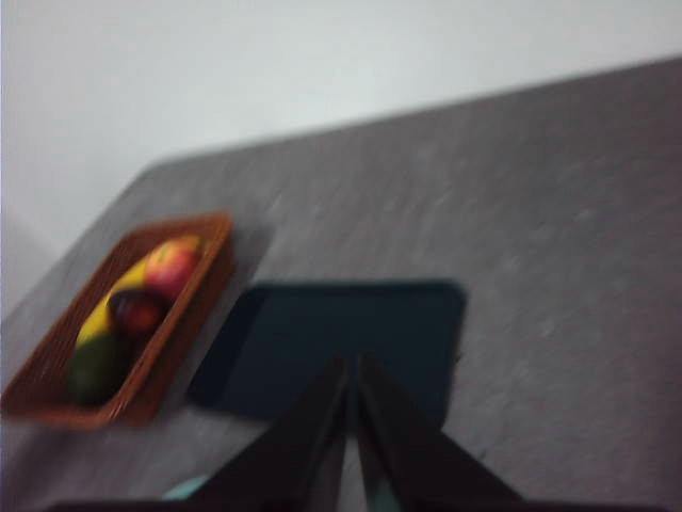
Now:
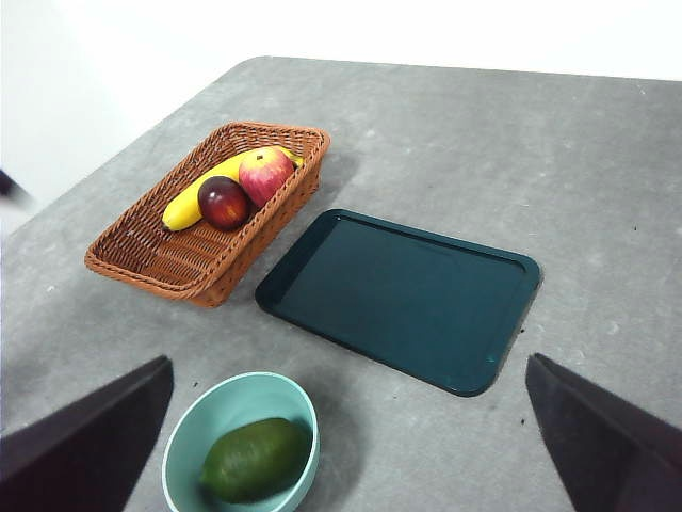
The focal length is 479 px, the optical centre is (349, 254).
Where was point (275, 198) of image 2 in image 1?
[185, 292]
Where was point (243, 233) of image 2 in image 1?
[158, 334]
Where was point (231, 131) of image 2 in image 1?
[132, 240]
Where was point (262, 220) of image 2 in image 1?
[175, 316]
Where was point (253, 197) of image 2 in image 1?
[163, 297]
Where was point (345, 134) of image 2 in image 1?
[253, 211]
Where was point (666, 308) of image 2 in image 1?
[588, 293]
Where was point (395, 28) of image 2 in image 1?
[278, 101]
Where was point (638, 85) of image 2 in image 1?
[509, 96]
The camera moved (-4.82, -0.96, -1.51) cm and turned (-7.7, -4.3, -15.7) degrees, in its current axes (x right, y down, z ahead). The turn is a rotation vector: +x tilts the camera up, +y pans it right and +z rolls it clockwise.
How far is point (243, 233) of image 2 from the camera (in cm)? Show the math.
Match in image 1: (158, 334)
Lens distortion: small
Without the rotation = (158, 334) rotated by (7.7, 4.3, 15.7) degrees = (194, 221)
Disparity in x = 194 − 243 = -49 px
Pixels from centre = 194 − 349 = -155 px
Depth = (focal length × move right − pixels from centre × move ahead) / disparity = (479 × (-4.82) − (-155) × (-1.51)) / (-49) = (-2308.78 − 234.05) / (-49) = -2542.83 / (-49) = 51.9 cm
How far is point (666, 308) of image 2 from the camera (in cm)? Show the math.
Match in image 1: (588, 293)
Lens distortion: small
Without the rotation = (588, 293) rotated by (7.7, 4.3, 15.7) degrees = (620, 300)
Disparity in x = 620 − 666 = -46 px
Pixels from centre = 620 − 349 = 271 px
Depth = (focal length × move right − pixels from centre × move ahead) / disparity = (479 × (-4.82) − 271 × (-1.51)) / (-46) = (-2308.78 − (-409.21)) / (-46) = -1899.57 / (-46) = 41.3 cm
